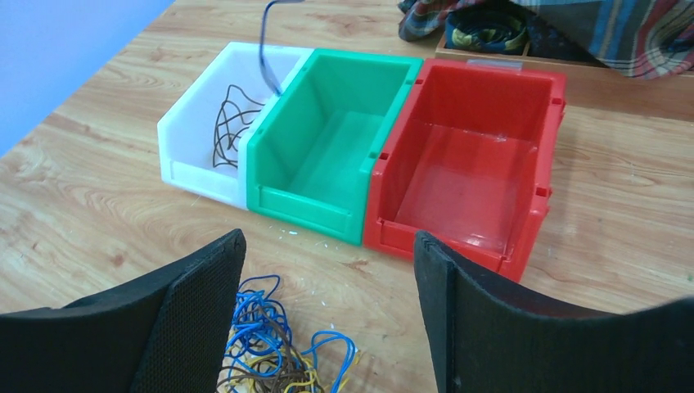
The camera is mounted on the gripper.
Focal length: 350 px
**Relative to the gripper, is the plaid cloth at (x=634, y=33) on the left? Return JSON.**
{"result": false}

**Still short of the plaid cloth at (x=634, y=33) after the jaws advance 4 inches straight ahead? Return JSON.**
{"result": true}

